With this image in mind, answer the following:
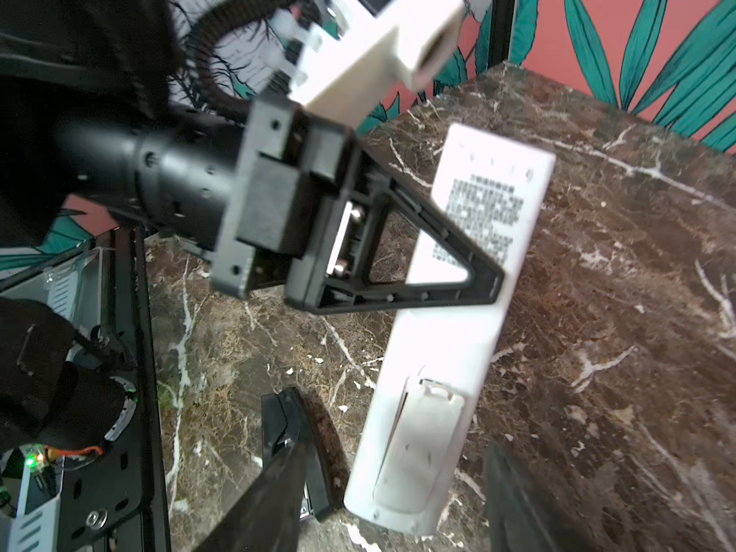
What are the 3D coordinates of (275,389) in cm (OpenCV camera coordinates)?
(-9.0, 10.6, 31.3)

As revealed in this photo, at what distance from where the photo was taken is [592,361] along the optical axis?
10.23 inches

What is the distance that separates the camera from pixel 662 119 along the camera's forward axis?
43.2 centimetres

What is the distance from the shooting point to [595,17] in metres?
0.462

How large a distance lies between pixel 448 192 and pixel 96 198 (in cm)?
15.5

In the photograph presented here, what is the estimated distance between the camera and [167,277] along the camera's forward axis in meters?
0.441

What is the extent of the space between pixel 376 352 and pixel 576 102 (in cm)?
49.3

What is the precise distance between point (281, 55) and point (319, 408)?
0.255m

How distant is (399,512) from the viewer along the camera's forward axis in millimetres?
143

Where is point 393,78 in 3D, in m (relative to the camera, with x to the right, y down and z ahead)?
(0.013, -0.088, 0.151)

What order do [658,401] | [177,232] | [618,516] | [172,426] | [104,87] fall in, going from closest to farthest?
[104,87]
[177,232]
[618,516]
[658,401]
[172,426]

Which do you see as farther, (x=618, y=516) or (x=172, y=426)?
(x=172, y=426)

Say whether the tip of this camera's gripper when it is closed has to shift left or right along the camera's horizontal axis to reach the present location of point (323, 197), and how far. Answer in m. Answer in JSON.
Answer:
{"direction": "left", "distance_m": 0.023}

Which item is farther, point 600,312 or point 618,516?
point 600,312

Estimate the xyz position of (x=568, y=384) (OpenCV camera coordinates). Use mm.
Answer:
(175, 89, 254)

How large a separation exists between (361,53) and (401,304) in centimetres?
9.6

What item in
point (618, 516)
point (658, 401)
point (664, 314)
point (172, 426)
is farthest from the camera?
point (172, 426)

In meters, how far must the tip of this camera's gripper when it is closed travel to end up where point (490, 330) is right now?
0.073

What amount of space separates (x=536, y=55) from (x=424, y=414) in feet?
2.258

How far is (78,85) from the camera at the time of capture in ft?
0.375

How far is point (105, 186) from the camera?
0.140 metres

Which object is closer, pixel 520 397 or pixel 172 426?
pixel 520 397

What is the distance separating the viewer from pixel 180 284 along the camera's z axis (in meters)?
0.426

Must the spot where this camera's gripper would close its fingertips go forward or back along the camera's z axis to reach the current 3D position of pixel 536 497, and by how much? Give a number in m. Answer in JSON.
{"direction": "back", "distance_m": 0.028}

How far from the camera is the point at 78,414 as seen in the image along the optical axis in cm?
28.0

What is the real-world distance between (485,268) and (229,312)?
1.096ft

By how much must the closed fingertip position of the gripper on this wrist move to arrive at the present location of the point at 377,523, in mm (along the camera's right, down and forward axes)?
(-1, 57, 52)
